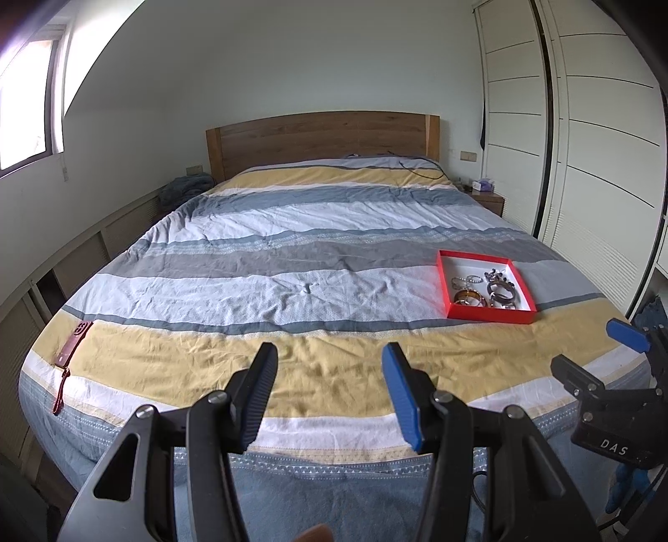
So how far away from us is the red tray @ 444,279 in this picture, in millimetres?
approx. 493 millimetres

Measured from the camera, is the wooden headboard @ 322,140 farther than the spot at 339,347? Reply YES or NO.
YES

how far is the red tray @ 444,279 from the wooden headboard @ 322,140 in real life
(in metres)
approx. 1.636 metres

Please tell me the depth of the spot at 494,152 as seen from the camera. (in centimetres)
approx. 162.9 centimetres

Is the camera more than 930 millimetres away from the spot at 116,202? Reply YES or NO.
YES

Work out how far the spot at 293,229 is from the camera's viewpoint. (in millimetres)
approx. 844 millimetres

